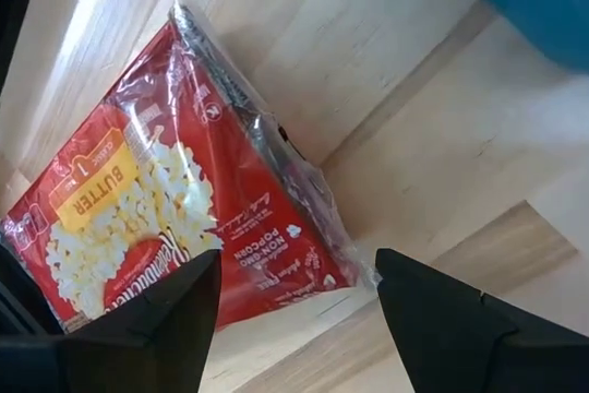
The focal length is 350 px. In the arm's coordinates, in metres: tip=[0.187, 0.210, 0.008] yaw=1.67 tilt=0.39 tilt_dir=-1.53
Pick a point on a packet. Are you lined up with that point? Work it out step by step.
Packet: at (176, 179)
Where the gripper would land: (300, 261)
Gap right in the image ≈ -0.044 m
Gap up in the image ≈ 0.022 m
Image right, in the arm's axes = (cos(yaw), sin(yaw)) = (cos(1.67), sin(1.67)) = (-0.099, 0.995)
Image up, in the arm's axes = (-sin(yaw), cos(yaw)) = (-0.995, -0.099)
Move = gap right × image right + gap up × image up = -0.044 × (-0.099, 0.995) + 0.022 × (-0.995, -0.099) = (-0.018, -0.046) m
New position = tip + move = (0.187, 0.210) + (-0.018, -0.046) = (0.169, 0.164) m
Length of the move = √((-0.018)² + (-0.046)²) = 0.049 m
Lined up (within 0.02 m)? 0.049 ≥ 0.02, so no
